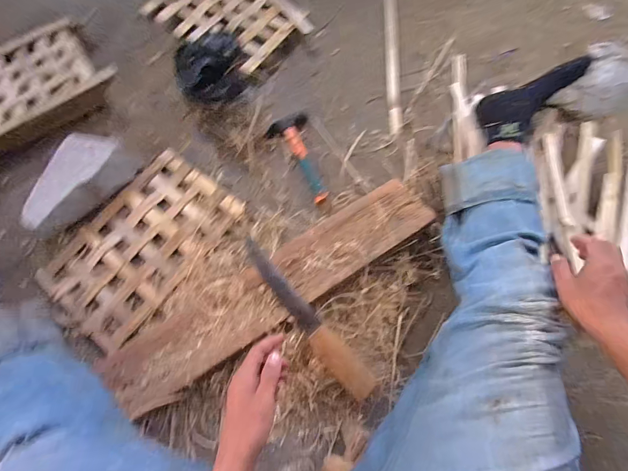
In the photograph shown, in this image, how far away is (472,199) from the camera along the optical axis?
57.0cm

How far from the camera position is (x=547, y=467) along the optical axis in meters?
0.337

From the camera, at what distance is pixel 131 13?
780 millimetres

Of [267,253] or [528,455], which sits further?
[267,253]

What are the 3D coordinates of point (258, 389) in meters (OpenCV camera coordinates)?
(-0.063, 0.174, 0.367)

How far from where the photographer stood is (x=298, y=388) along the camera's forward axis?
55.3cm

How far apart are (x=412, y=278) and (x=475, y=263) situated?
0.126 m

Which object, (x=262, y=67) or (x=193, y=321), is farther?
(x=262, y=67)

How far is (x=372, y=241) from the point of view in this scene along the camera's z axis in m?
0.587

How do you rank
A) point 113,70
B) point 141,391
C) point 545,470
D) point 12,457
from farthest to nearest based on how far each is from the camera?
point 113,70 > point 141,391 > point 12,457 > point 545,470

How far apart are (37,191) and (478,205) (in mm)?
801

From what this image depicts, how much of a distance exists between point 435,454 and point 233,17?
94.1 centimetres

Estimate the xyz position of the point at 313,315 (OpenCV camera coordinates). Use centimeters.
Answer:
(-0.1, 13.6, 55.2)

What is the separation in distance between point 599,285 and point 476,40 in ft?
2.171

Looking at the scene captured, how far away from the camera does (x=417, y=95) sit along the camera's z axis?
74.2 cm

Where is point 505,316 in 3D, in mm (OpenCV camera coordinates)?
(248, 105, 421)

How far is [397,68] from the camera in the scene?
754mm

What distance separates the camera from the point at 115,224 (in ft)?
2.116

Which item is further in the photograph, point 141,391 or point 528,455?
point 141,391

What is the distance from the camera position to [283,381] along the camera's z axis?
1.812 ft

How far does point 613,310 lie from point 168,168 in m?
0.747

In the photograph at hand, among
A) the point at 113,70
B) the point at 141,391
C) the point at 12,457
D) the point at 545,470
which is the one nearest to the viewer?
the point at 545,470

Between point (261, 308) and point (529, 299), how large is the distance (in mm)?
392
